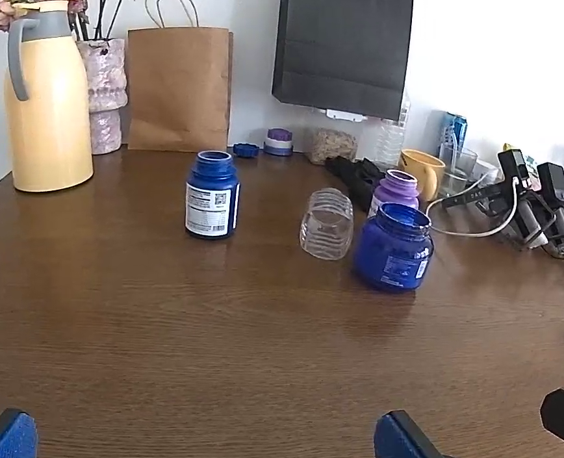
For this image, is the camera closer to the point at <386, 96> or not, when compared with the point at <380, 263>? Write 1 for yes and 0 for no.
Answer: 0
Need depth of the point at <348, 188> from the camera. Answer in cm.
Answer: 71.2
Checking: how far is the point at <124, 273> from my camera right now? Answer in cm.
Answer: 39.2
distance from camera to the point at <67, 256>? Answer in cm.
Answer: 40.4
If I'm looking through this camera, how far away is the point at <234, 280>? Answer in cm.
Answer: 41.3
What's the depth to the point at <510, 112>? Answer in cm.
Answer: 92.7
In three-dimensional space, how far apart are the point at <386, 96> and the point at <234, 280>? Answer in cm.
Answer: 55.1
